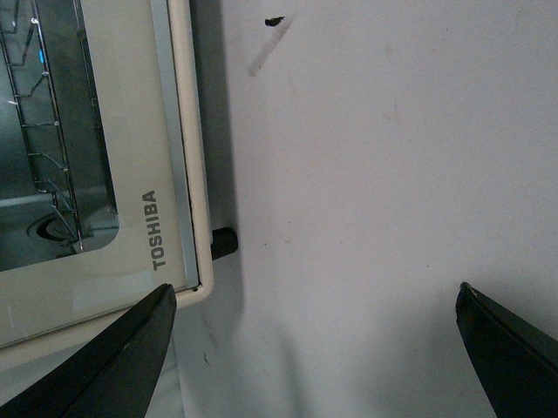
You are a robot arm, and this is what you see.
| sensor-to-pixel (406,364) distance | 12.3 cm |
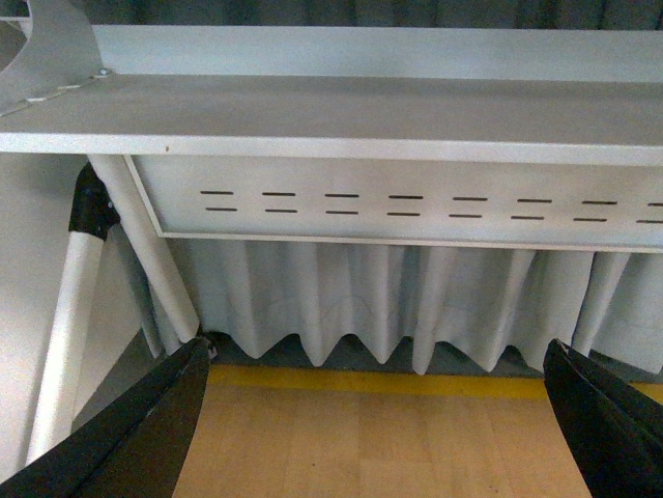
| sensor-to-pixel (294,424) distance | 71.7 cm |
